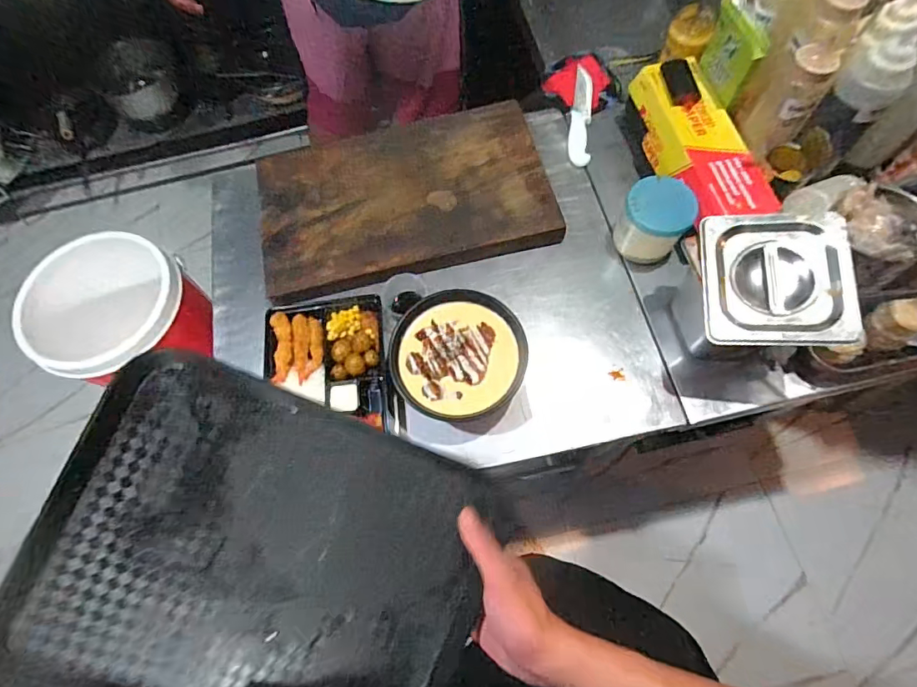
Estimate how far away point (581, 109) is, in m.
0.898
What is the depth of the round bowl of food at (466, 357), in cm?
70.9
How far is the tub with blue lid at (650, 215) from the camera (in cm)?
76.2
